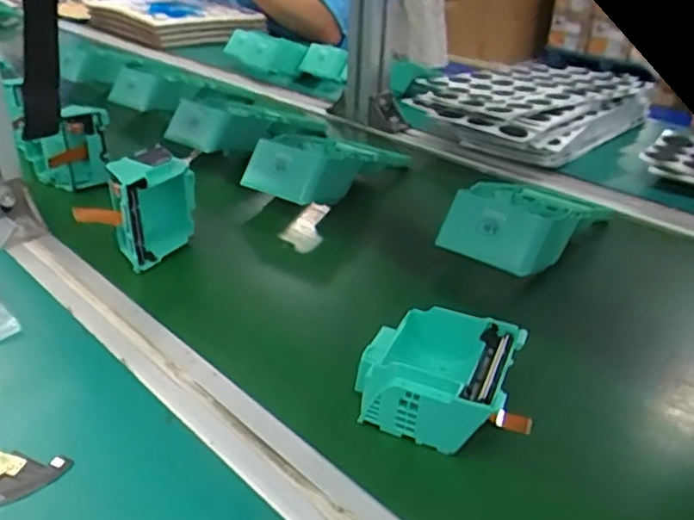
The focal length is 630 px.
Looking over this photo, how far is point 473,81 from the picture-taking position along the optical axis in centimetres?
77.1

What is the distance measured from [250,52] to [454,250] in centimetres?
63.3

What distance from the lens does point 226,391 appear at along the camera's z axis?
0.355m

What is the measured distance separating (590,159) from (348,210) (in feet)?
1.008

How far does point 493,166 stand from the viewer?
27.51 inches

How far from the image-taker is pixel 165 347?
1.265 ft

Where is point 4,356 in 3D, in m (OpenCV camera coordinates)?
(-0.199, 0.056, 0.364)

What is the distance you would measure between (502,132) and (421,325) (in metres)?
0.343

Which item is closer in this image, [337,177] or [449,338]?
[449,338]

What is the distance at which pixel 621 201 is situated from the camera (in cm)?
60.6

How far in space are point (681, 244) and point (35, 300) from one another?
52.4 centimetres

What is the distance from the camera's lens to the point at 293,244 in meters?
0.534

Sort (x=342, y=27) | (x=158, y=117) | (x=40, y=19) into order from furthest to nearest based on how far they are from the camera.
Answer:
(x=342, y=27) > (x=158, y=117) > (x=40, y=19)

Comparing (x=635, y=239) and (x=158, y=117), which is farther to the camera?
(x=158, y=117)

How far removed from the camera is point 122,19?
1.237 metres

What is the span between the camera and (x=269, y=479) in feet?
0.990

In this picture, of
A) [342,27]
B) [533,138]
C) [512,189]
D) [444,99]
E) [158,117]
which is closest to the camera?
[512,189]

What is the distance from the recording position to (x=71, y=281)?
450 millimetres

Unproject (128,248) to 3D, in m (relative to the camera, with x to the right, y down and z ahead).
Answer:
(-0.165, -0.009, 0.473)

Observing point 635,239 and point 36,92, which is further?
point 635,239

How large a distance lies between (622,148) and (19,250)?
677 mm

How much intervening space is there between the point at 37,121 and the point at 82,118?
0.610 feet

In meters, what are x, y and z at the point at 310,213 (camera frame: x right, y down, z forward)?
(-0.032, -0.040, 0.543)
